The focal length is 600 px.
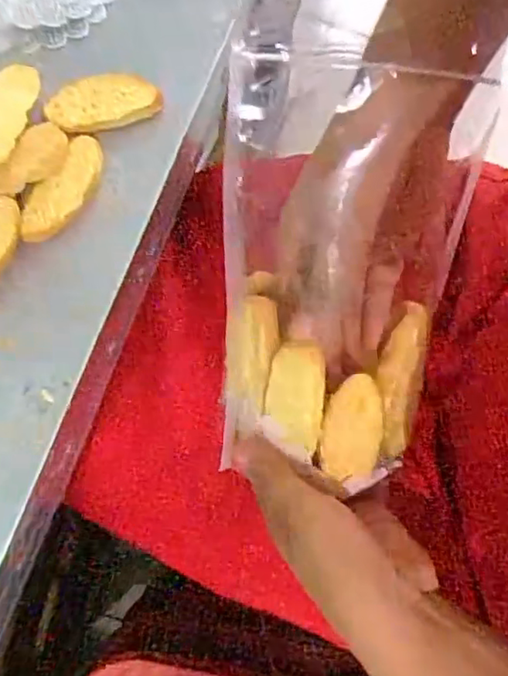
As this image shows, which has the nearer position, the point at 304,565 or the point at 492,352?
the point at 304,565

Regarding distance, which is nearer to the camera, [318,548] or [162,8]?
[318,548]

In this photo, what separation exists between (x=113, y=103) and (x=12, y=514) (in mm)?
293

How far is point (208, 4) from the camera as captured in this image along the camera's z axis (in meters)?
0.482

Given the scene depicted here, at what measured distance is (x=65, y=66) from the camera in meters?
0.470

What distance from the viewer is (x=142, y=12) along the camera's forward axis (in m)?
0.470

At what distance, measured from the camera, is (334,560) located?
0.991 ft

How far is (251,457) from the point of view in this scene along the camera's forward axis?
1.095ft

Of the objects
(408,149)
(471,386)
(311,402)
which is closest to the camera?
(408,149)

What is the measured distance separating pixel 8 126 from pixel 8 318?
0.435 feet

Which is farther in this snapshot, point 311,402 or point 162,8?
point 162,8

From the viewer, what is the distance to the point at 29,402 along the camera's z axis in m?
0.406

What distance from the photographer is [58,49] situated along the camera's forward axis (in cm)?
46.4

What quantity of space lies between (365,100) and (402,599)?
0.765 ft

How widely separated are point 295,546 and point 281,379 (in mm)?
84

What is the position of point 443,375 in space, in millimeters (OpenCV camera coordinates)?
(126, 24, 397)

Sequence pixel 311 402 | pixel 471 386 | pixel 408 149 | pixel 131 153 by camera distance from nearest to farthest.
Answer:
pixel 408 149
pixel 311 402
pixel 471 386
pixel 131 153

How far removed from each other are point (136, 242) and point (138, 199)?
31 mm

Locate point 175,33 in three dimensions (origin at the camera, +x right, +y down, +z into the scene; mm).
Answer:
(-64, -248, 476)

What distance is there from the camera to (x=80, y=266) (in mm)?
422

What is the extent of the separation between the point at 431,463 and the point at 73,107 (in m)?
0.350

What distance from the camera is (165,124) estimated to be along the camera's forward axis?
0.434 meters

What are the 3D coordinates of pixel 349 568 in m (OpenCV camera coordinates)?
(0.047, 0.113, 0.300)
